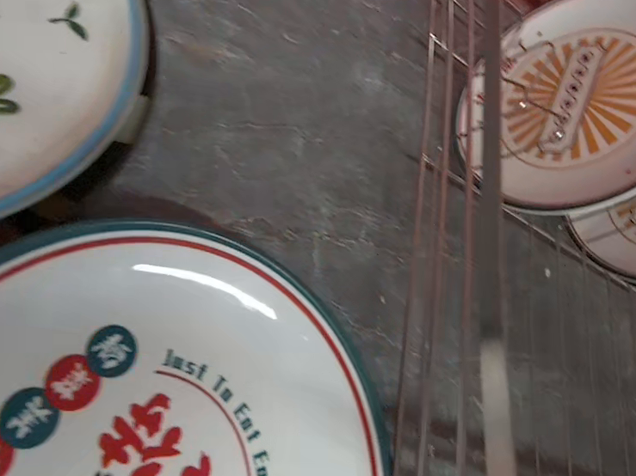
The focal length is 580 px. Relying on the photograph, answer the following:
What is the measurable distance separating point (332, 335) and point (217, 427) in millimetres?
62

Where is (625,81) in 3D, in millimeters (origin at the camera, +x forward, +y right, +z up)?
(342, 198, 94)

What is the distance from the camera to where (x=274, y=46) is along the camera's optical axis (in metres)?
0.363

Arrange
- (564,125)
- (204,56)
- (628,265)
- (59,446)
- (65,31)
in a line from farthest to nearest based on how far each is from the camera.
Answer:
(628,265), (564,125), (204,56), (65,31), (59,446)

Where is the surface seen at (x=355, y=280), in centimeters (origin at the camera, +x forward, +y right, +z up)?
(33.6, 2.3, -2.1)

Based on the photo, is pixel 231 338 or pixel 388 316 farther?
pixel 388 316

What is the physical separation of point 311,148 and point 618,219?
0.798 feet

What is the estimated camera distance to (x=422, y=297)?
357mm

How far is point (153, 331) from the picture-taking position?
0.251 m

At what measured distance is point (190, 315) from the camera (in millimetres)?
259

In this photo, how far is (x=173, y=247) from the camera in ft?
0.839

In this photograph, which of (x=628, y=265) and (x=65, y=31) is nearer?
(x=65, y=31)

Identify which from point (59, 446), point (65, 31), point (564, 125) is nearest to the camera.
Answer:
point (59, 446)

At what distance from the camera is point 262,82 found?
349 millimetres

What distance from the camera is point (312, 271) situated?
322mm

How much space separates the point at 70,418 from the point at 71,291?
0.042 metres

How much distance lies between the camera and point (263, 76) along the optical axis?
0.351 meters

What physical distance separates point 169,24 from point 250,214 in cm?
11.0

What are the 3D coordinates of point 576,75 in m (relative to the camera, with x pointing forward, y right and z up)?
(0.367, 0.177, 0.104)

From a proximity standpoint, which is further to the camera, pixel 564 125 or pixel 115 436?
pixel 564 125

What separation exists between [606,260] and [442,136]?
0.487 ft

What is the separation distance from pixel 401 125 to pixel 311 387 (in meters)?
0.198

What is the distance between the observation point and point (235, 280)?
26.8cm
